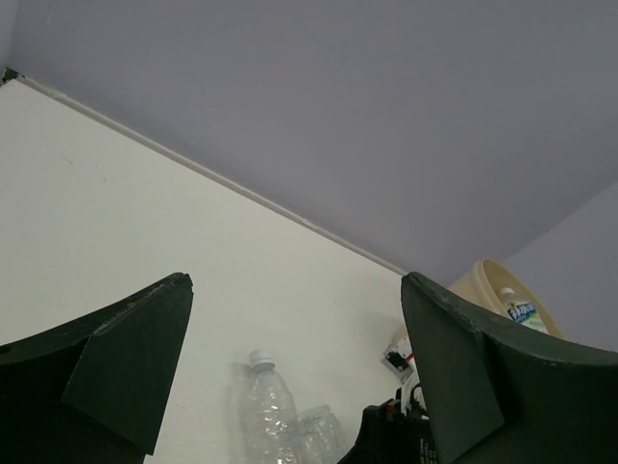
Check whether pixel column 189, row 237 lies at a greater depth than pixel column 516, row 222. Nope.
What's the z-distance of pixel column 396, row 351 from the camera (centimetres)? Round it. 44 cm.
Check whether the distance from the camera to pixel column 110, row 160 exceeds 25 cm. Yep.
Which one is more distant from the lens: pixel column 68, row 331 or pixel column 435, row 86? Pixel column 435, row 86.
